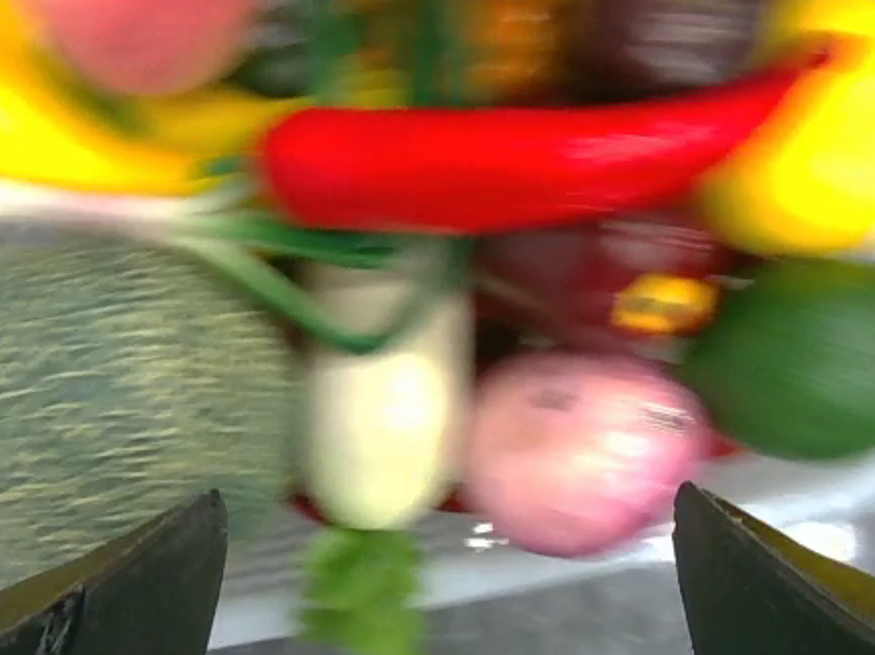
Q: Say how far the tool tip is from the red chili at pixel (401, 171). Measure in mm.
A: 90
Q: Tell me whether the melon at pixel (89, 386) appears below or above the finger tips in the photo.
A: above
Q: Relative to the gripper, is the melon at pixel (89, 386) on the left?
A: yes
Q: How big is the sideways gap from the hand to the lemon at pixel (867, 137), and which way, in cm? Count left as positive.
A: -11.8
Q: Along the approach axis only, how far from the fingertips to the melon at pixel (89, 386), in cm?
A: 5.5
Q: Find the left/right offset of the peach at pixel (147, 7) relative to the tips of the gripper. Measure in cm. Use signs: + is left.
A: +8.4
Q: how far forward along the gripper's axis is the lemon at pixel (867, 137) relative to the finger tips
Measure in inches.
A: 4.6
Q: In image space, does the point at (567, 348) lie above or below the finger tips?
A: above
